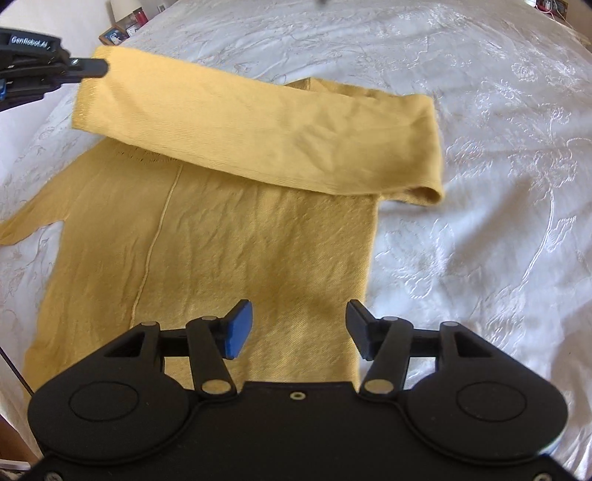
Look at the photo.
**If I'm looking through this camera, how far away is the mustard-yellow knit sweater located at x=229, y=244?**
About 20.9 cm

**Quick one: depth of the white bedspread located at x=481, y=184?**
About 19.0 cm

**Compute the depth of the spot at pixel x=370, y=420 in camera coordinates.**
About 4.6 cm

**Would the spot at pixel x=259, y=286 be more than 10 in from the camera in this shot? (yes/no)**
No

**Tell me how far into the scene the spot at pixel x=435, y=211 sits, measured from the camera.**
About 19.2 cm

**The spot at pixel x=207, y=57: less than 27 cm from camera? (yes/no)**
No

